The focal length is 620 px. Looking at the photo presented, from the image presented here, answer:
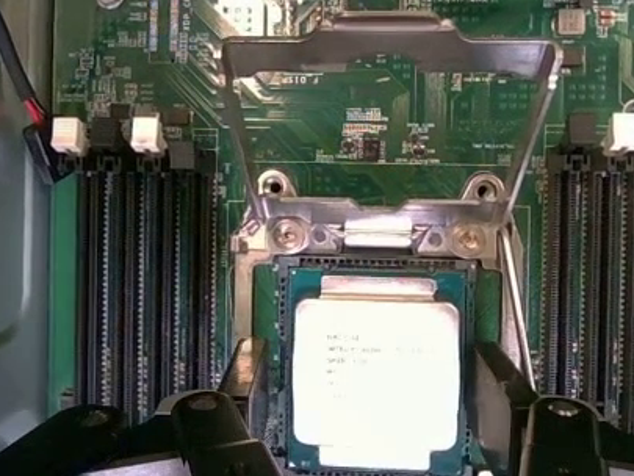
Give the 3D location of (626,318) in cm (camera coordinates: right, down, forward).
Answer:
(8.0, 2.1, 15.9)

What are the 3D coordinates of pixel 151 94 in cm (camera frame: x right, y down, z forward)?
(-4.6, -3.9, 16.7)

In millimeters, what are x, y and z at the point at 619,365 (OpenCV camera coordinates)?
(78, 33, 160)

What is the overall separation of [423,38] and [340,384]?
0.093 metres

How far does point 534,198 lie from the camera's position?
0.160 meters

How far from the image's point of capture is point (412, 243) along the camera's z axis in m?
0.159

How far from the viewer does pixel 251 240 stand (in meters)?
0.163

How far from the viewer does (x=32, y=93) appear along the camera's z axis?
0.155m

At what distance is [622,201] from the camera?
6.21 inches

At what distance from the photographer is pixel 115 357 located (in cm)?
17.1

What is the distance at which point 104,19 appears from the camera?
166 millimetres

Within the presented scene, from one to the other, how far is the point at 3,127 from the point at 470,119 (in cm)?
12.0

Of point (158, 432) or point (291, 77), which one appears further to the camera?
point (291, 77)

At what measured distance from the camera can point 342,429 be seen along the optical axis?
0.531ft

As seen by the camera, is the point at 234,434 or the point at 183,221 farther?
the point at 183,221

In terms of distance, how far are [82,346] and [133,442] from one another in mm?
75

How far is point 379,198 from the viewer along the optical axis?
16.4cm

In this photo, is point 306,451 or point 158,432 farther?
point 306,451

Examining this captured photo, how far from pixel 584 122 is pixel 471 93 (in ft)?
0.102

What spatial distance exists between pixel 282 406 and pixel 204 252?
1.79 inches

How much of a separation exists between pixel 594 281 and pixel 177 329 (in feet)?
0.363
